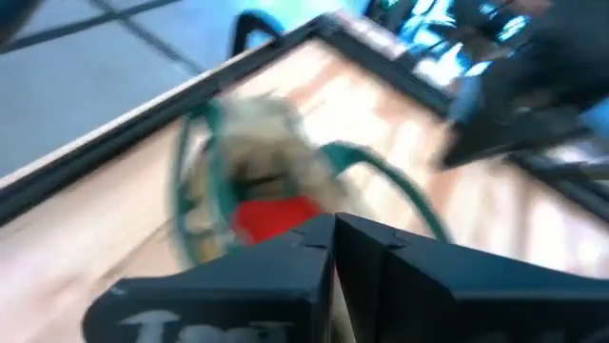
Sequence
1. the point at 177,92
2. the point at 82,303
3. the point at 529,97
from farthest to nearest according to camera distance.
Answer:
the point at 177,92, the point at 82,303, the point at 529,97

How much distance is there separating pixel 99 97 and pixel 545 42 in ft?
5.43

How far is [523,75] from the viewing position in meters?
0.19

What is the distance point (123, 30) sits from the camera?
1.70 metres

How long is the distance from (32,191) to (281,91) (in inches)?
12.88

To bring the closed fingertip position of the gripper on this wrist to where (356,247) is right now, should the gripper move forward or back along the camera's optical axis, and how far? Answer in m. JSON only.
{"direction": "back", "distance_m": 0.029}

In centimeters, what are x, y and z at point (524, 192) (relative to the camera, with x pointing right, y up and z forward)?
(37.2, -3.1, 52.0)

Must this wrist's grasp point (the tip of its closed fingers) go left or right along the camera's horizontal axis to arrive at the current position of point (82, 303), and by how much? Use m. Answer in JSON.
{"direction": "left", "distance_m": 0.193}

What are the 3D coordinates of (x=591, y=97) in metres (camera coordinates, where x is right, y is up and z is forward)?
(0.164, 0.044, 0.175)

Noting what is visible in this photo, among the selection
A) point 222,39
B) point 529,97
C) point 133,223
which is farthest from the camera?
point 222,39

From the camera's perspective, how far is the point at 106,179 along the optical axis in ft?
1.04

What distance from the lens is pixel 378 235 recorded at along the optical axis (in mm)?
74

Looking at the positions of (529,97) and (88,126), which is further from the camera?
(88,126)

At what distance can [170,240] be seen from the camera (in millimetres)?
300

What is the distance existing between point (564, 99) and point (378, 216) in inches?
9.52

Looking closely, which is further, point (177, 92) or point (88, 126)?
point (88, 126)

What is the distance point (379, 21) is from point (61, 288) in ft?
8.02

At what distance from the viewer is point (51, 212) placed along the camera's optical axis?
281 mm

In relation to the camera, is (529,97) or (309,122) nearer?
(529,97)

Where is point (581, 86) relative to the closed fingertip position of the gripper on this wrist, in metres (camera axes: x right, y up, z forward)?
(0.148, 0.070, 0.065)

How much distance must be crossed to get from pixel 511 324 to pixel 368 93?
550mm

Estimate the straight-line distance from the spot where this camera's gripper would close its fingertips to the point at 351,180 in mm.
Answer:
312

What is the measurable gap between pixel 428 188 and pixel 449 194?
0.119ft

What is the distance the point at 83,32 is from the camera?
1.60 meters

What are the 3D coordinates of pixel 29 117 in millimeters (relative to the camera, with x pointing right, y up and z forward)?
(-1129, 231, 1240)

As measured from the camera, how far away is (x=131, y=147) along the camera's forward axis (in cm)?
34.6

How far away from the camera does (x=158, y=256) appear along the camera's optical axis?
0.29 m
